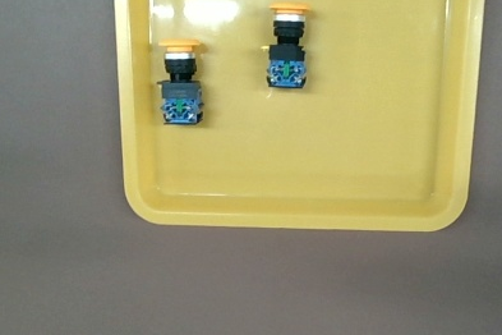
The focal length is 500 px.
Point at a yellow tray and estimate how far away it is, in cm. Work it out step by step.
Position in the image: (363, 148)
Edge pixels: (119, 84), (475, 84)
Span in the image = 475 − 119 = 356 px
Actual span ≈ 33.8 cm
Depth = focal length × actual span ÷ span in the image = 500 × 33.8 ÷ 356 = 47.5 cm
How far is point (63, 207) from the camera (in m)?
0.53
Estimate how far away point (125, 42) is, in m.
0.47
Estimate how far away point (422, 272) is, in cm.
51.3
